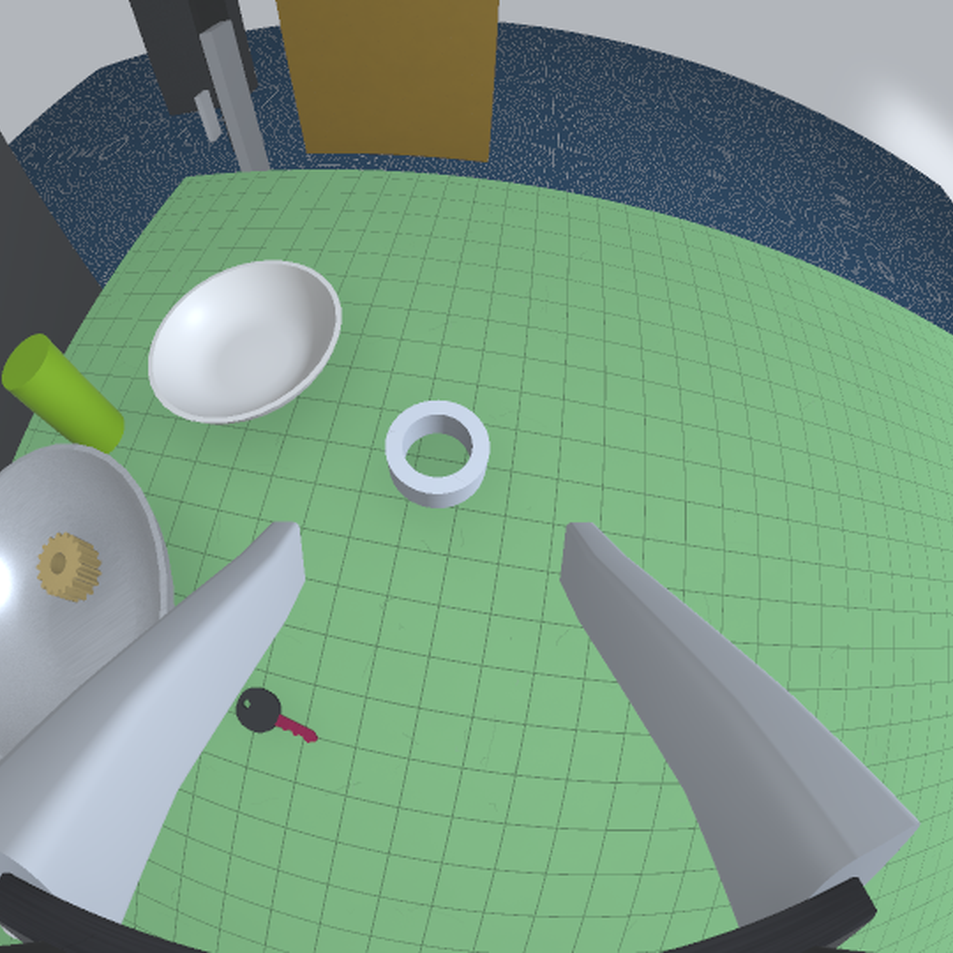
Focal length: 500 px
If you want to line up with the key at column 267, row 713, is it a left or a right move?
Left.
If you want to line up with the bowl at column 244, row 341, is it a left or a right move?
Left.
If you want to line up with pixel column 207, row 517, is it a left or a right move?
Left.
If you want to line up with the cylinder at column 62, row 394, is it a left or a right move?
Left.
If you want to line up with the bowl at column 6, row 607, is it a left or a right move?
Left.
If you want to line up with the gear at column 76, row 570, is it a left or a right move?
Left.
